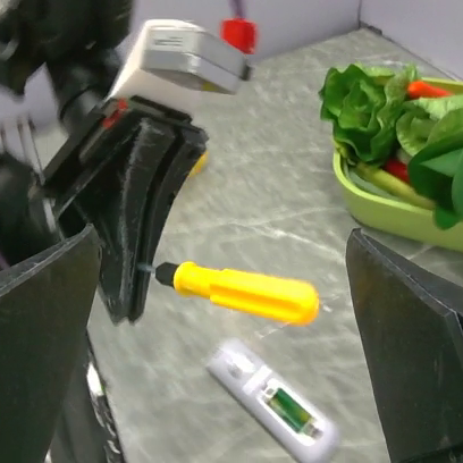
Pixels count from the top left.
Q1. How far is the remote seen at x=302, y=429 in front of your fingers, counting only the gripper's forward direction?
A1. The forward offset of the remote seen at x=302, y=429 from the gripper's fingertips along the tool axis is 0.010m.

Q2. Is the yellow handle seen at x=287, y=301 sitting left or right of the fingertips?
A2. Aligning the TCP with the yellow handle seen at x=287, y=301 requires a shift to the right.

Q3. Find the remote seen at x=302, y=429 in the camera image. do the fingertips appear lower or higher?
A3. The fingertips are higher in the camera image.

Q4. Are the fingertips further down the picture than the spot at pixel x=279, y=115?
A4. Yes.

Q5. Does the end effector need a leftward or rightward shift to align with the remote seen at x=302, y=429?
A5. Relative to the end effector, the remote seen at x=302, y=429 falls on the right.

